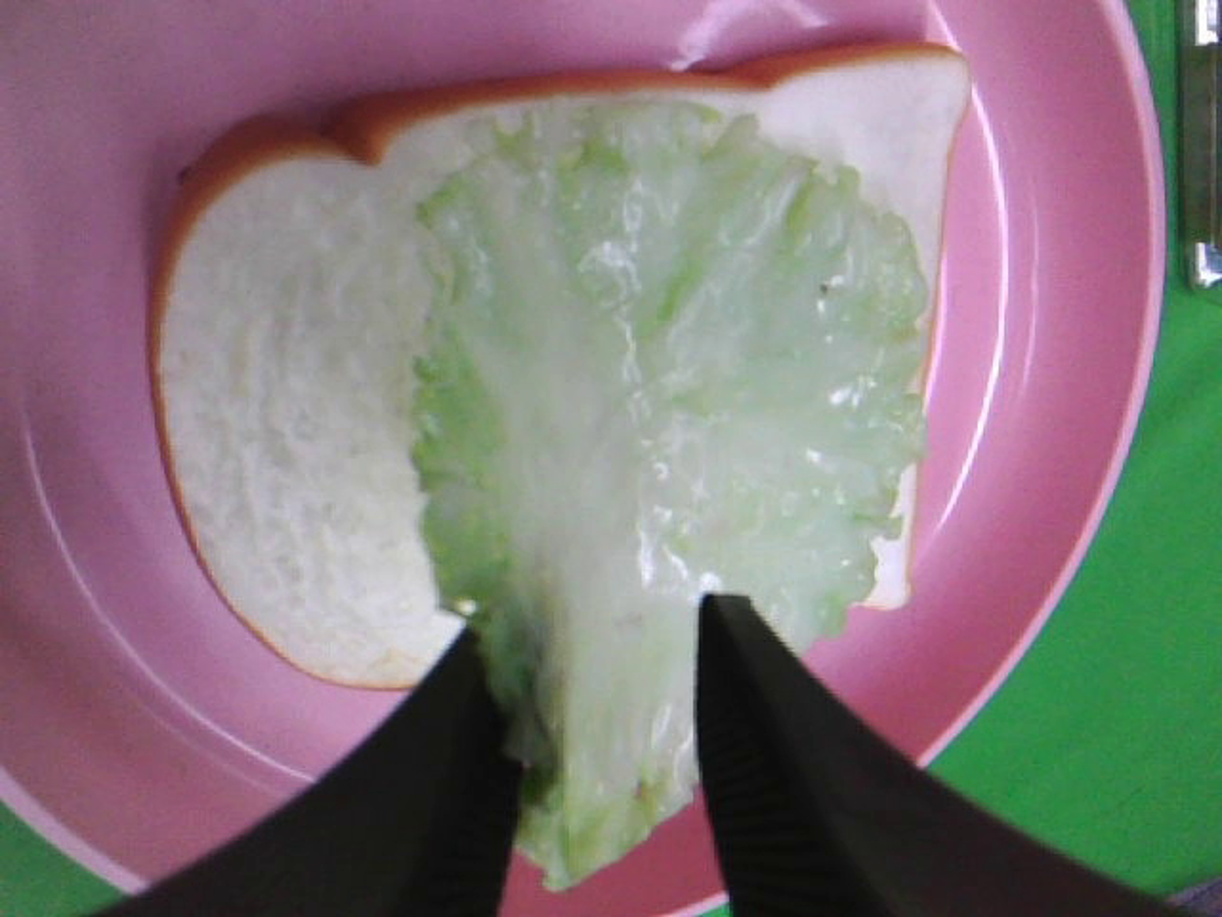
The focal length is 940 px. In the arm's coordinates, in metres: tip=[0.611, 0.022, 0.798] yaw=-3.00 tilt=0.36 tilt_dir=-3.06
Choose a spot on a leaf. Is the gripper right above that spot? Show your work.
Leaf: pixel (667, 383)
Going straight down, the gripper lands at: (606, 664)
Gap right in the image ≈ 0.010 m
Gap up in the image ≈ 0.035 m
Image right, in the arm's axes = (cos(yaw), sin(yaw)) = (cos(-3.00), sin(-3.00)) = (-0.990, -0.141)
Image up, in the arm's axes = (-sin(yaw), cos(yaw)) = (0.141, -0.990)
Move = gap right × image right + gap up × image up = 0.010 × (-0.990, -0.141) + 0.035 × (0.141, -0.990) = (-0.005, -0.036) m
Target = tip + move = (0.611, 0.022) + (-0.005, -0.036) = (0.606, -0.014) m
Length of the move = √((-0.005)² + (-0.036)²) = 0.036 m
Lined up (within 0.02 m)? 0.036 ≥ 0.02, so no
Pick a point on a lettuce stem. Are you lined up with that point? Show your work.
Lettuce stem: pixel (592, 707)
Going straight down, the gripper lands at: (606, 664)
Gap right in the image ≈ -0.007 m
Gap up in the image ≈ 0.005 m (as if seen from straight overhead; perspective puts the point's pixel below the landing spot)
Image right, in the arm's axes = (cos(yaw), sin(yaw)) = (cos(-3.00), sin(-3.00)) = (-0.990, -0.141)
Image up, in the arm's axes = (-sin(yaw), cos(yaw)) = (0.141, -0.990)
Move = gap right × image right + gap up × image up = -0.007 × (-0.990, -0.141) + 0.005 × (0.141, -0.990) = (0.008, -0.004) m
Target = tip + move = (0.611, 0.022) + (0.008, -0.004) = (0.619, 0.018) m
Length of the move = √(0.008² + (-0.004)²) = 0.009 m
Lined up (within 0.02 m)? 0.009 < 0.02, so yes
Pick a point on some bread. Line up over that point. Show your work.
Bread: pixel (268, 480)
Going straight down, the gripper lands at: (606, 664)
Gap right in the image ≈ -0.038 m
Gap up in the image ≈ 0.012 m
Image right, in the arm's axes = (cos(yaw), sin(yaw)) = (cos(-3.00), sin(-3.00)) = (-0.990, -0.141)
Image up, in the arm's axes = (-sin(yaw), cos(yaw)) = (0.141, -0.990)
Move = gap right × image right + gap up × image up = -0.038 × (-0.990, -0.141) + 0.012 × (0.141, -0.990) = (0.039, -0.007) m
Target = tip + move = (0.611, 0.022) + (0.039, -0.007) = (0.650, 0.015) m
Length of the move = √(0.039² + (-0.007)²) = 0.040 m
Lined up before moving (within 0.02 m)? 0.040 ≥ 0.02, so no
